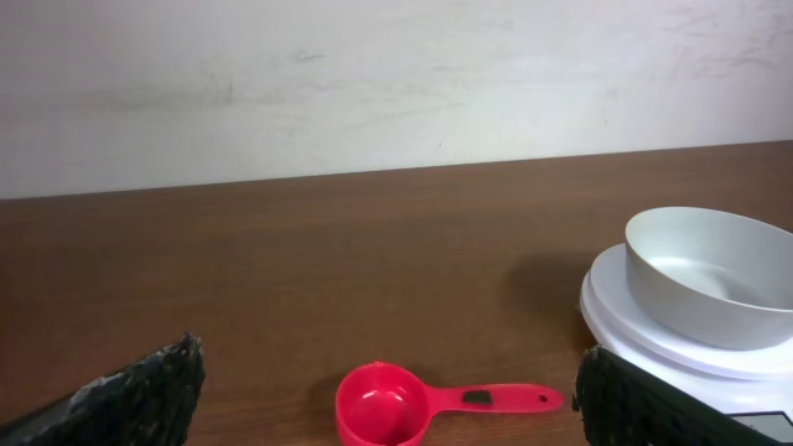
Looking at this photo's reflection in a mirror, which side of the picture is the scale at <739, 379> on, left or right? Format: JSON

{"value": "left"}

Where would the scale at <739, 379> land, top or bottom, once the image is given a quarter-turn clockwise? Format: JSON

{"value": "bottom"}

